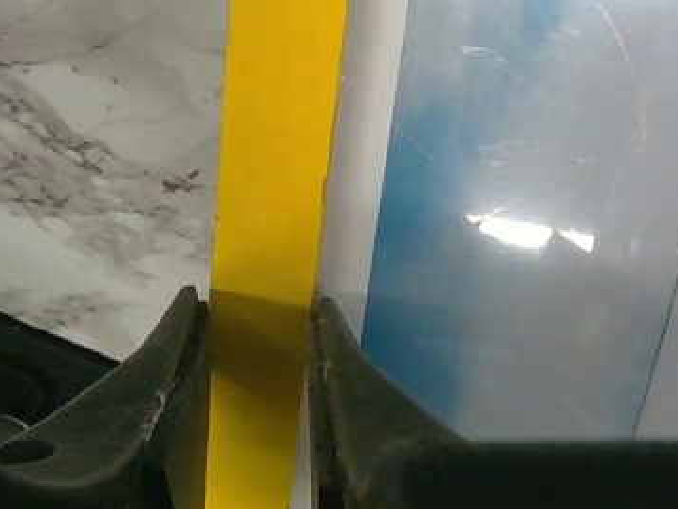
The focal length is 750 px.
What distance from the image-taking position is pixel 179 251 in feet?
0.83

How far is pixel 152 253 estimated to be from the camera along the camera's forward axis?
10.09 inches

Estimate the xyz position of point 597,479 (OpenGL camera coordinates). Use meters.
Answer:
(0.011, -0.010, -0.034)

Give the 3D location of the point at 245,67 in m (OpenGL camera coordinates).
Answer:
(-0.015, 0.031, -0.120)

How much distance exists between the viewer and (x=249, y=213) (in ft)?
0.42

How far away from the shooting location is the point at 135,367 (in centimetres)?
10.3

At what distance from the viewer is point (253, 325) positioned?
0.13 meters

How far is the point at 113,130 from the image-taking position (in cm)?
24.4

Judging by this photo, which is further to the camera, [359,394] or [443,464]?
[359,394]

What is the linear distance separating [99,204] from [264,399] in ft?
0.47

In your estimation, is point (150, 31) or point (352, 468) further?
point (150, 31)

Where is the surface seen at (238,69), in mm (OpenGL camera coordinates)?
(-17, 30, -120)

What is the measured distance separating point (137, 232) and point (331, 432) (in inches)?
7.33

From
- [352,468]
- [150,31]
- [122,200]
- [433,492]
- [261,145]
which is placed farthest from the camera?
[122,200]

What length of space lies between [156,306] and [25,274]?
5.4 cm

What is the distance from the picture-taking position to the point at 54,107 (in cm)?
24.6

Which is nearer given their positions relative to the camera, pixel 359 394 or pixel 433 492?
pixel 433 492

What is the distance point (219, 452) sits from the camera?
0.466 ft

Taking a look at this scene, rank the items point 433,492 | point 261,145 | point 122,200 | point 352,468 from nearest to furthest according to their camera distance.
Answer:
point 433,492
point 352,468
point 261,145
point 122,200

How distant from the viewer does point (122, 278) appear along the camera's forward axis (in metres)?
0.26

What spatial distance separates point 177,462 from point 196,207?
16.9cm

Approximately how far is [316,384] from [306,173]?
0.126 ft

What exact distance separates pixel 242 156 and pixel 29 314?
0.617 ft
